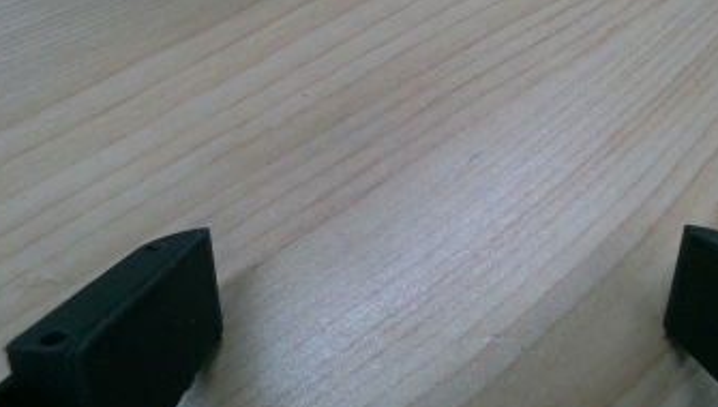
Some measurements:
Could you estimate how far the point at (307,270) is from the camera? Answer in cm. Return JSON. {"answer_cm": 11.4}
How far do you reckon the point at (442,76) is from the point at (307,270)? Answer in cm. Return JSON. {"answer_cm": 7.1}
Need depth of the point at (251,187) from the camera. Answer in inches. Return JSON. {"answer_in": 5.0}
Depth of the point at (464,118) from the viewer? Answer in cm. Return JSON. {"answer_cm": 13.3}
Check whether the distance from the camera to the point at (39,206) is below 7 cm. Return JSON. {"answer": false}
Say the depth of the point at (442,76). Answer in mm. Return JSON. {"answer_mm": 139}
